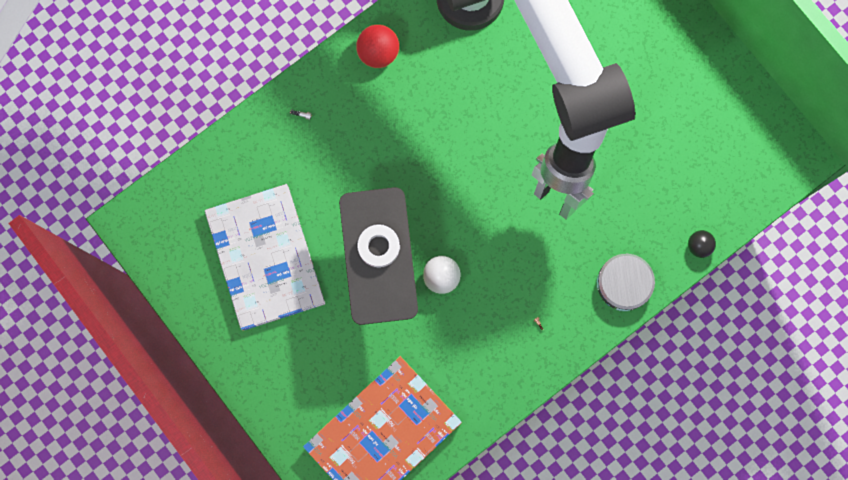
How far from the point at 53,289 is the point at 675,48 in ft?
4.671

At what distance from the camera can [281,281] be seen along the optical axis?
6.868ft

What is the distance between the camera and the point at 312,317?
2.107 metres

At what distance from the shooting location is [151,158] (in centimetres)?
290.5

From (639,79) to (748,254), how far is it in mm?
838

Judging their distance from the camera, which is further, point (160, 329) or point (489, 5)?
point (160, 329)

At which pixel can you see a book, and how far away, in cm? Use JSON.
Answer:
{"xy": [264, 257], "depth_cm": 209.9}

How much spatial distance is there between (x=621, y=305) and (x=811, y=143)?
40.3cm

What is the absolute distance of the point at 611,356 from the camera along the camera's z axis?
9.322ft

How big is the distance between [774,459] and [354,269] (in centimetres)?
122.7

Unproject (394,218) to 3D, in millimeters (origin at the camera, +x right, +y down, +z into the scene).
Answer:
(-43, -31, 2002)

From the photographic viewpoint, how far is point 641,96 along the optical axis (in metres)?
2.156

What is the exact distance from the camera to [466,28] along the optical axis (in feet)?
7.081

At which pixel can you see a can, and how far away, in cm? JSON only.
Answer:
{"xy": [625, 282], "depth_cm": 207.8}

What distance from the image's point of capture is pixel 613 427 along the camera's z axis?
2.820m

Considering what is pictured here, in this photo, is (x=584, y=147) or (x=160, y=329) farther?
(x=160, y=329)

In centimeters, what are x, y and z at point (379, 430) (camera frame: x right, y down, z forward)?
(-6.7, 28.5, 205.2)

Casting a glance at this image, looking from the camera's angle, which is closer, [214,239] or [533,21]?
[533,21]

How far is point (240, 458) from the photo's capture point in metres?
2.274
